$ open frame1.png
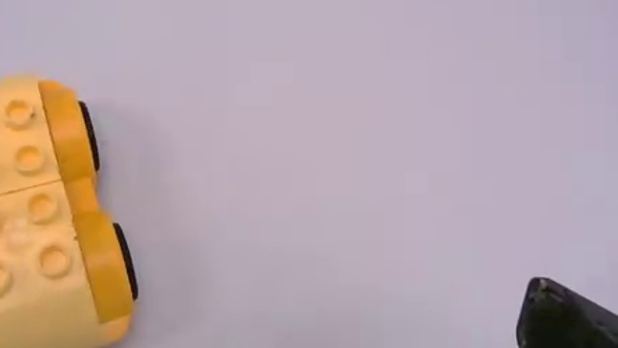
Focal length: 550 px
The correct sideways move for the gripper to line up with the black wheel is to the left.
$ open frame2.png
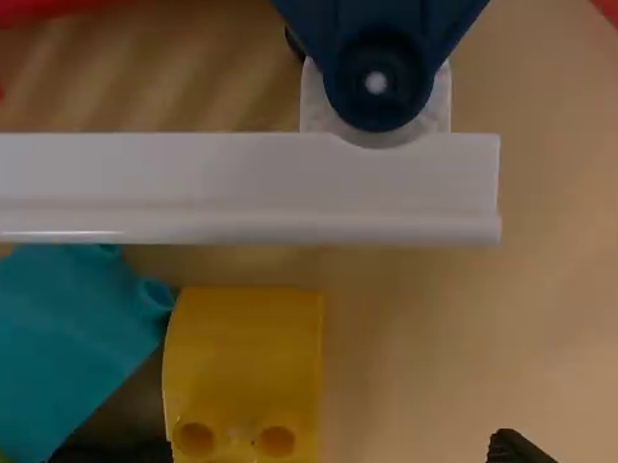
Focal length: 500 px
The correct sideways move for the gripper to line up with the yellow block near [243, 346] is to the left.
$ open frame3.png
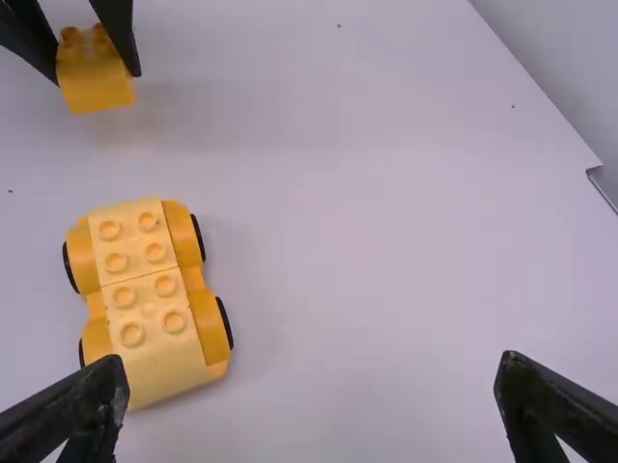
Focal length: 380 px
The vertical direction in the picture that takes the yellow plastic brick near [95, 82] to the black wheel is down.
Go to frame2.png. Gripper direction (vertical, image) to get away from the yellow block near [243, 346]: down.
